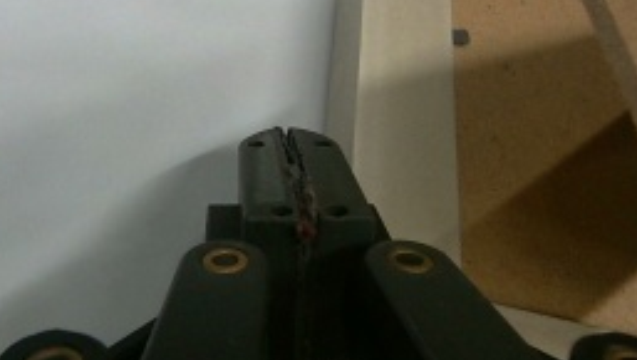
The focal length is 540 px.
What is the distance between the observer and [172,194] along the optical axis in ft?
0.38

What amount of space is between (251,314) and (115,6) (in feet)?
0.33

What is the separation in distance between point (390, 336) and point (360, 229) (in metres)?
0.02

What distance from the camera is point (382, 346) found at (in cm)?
7.1

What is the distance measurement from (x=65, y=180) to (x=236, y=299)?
0.207 ft

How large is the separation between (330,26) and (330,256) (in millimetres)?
91

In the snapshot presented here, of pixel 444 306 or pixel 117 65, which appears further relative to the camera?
pixel 117 65

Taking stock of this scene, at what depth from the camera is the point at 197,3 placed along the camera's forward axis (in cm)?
13.9

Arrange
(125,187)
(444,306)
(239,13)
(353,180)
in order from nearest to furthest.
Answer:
(444,306) < (353,180) < (125,187) < (239,13)

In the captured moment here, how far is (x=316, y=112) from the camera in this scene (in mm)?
132

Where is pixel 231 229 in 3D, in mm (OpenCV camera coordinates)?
(-15, 8, 89)

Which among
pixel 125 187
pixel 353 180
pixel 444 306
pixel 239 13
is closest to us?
pixel 444 306

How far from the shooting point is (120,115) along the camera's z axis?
0.392ft

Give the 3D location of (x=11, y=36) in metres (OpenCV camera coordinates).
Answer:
(-0.073, -0.034, 0.117)

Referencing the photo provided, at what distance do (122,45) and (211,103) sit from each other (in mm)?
27

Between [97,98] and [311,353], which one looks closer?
[311,353]

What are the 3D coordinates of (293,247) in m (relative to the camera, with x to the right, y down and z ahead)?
(-0.004, 0.010, 0.081)

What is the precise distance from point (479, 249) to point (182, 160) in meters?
0.08

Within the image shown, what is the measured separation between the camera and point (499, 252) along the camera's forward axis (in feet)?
0.47

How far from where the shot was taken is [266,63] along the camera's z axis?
14.0 centimetres

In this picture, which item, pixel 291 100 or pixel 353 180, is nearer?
pixel 353 180

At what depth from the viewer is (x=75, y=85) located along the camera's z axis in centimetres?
11.8

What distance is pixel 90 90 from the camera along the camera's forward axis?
0.391 feet
